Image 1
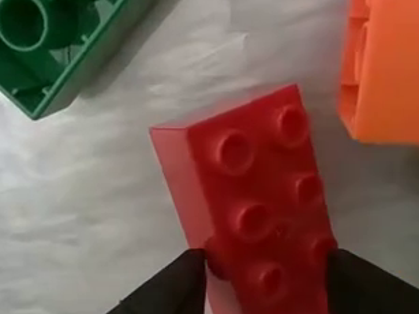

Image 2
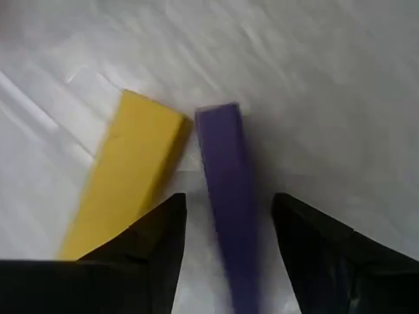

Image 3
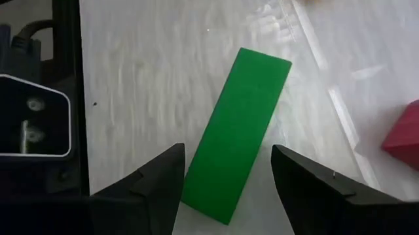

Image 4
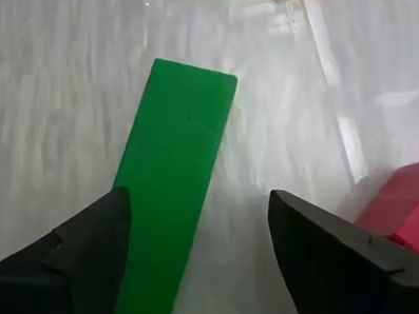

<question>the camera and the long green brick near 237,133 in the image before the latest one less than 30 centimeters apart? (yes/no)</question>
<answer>yes</answer>
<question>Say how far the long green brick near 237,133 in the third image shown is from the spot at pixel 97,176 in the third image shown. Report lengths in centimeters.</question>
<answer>9 centimeters</answer>
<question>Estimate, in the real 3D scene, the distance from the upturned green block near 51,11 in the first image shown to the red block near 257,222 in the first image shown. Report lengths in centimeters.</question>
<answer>6 centimeters</answer>
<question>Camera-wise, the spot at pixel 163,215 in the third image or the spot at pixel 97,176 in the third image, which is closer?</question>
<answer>the spot at pixel 163,215 in the third image</answer>
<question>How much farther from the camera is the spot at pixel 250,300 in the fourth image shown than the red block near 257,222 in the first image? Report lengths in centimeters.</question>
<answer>2 centimeters</answer>
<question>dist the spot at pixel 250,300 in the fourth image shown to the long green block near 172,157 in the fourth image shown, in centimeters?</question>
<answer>5 centimeters</answer>
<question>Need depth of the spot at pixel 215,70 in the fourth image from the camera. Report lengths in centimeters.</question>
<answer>13 centimeters</answer>
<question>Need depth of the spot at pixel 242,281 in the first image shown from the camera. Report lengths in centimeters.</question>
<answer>10 centimeters</answer>
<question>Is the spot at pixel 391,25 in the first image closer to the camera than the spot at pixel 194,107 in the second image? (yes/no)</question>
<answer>yes</answer>
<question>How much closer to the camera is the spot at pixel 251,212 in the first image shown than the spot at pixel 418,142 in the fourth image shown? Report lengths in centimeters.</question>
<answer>3 centimeters</answer>
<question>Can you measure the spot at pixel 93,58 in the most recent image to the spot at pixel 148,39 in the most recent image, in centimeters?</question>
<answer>2 centimeters</answer>
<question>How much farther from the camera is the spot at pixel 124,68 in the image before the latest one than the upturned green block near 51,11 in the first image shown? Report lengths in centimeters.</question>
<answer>5 centimeters</answer>
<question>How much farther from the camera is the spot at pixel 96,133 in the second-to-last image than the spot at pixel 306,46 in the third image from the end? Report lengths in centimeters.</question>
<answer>4 centimeters</answer>
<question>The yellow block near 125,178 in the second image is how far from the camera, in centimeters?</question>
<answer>10 centimeters</answer>
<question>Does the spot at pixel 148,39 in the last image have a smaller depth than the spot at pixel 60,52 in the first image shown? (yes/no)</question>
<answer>no</answer>
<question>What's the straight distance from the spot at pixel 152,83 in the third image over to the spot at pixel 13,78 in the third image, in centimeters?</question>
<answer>7 centimeters</answer>
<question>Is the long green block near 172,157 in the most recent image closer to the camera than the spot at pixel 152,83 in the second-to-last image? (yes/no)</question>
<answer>yes</answer>
